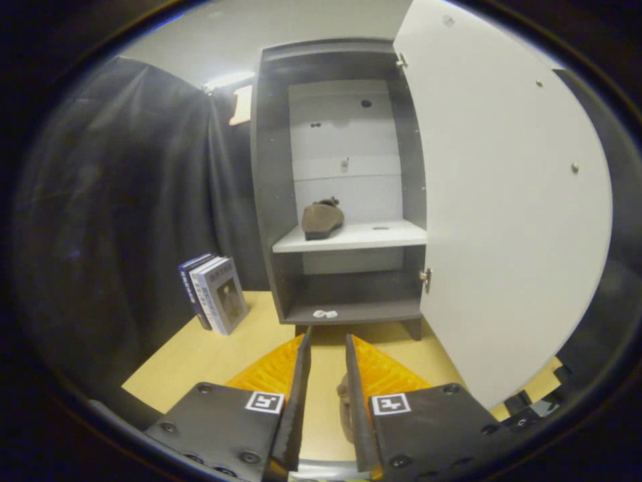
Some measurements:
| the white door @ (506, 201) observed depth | 0.18 m |
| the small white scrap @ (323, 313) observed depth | 0.51 m |
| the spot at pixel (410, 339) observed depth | 0.52 m |
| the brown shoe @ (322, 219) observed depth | 0.46 m |
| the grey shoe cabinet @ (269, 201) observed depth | 0.45 m |
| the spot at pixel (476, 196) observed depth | 0.24 m |
